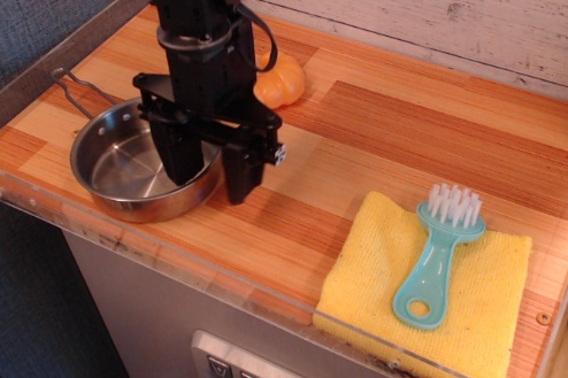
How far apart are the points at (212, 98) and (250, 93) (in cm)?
2.7
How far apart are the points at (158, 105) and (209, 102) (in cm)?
5.0
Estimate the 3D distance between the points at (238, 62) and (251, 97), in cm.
2.1
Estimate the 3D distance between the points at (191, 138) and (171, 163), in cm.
2.0
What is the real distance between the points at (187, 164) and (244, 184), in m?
0.06
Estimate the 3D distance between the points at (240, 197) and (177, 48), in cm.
10.0
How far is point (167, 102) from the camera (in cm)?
41.8
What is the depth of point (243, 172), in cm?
40.0
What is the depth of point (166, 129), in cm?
41.4
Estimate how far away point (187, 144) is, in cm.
43.8
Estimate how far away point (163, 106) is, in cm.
41.7
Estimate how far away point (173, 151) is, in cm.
42.7
